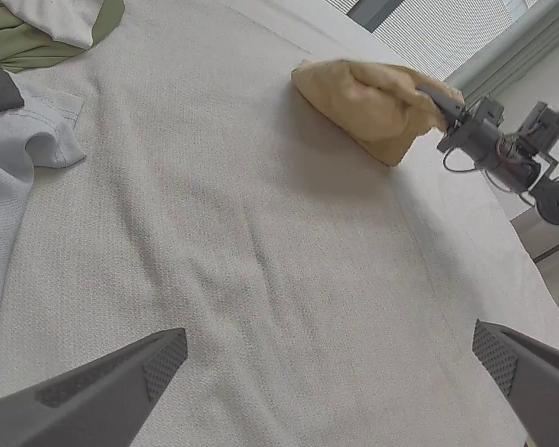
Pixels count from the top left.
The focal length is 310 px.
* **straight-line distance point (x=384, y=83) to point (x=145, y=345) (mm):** 380
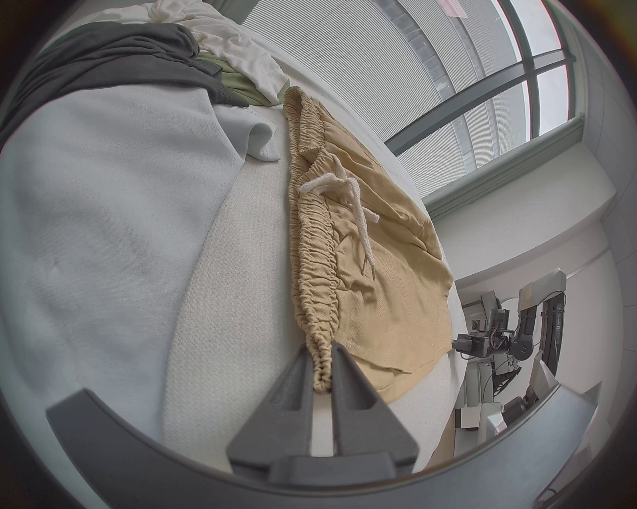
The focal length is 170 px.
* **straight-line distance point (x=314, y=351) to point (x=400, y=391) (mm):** 135
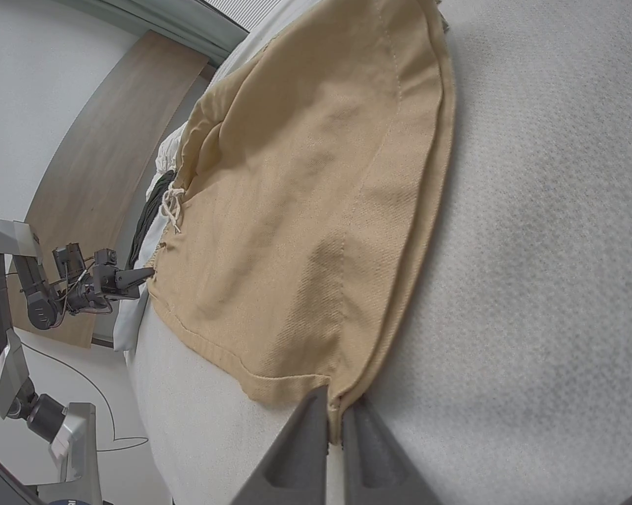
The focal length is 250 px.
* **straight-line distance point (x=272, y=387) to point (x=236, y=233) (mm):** 109
